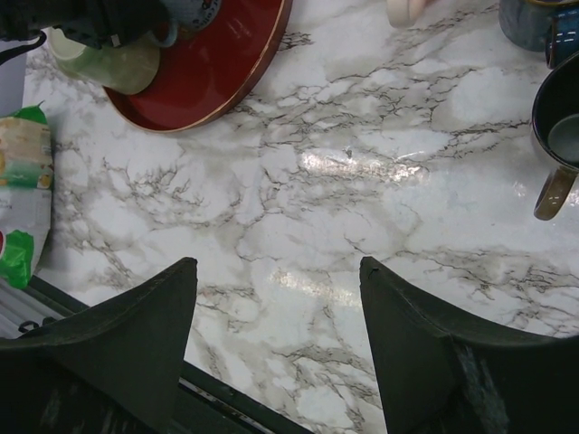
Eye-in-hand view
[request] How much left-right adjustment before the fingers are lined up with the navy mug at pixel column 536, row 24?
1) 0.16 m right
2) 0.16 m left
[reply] 1)
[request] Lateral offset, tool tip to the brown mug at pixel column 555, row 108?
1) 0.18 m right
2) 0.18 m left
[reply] 1)
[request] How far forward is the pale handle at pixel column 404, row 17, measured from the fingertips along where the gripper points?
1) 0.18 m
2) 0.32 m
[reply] 1)
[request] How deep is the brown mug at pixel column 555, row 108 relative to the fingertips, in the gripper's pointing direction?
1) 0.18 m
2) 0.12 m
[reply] 2)
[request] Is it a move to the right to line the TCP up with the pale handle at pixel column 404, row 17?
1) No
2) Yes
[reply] 2)
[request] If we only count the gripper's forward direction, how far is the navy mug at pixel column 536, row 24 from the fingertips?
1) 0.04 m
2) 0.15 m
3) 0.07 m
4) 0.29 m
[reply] 2)
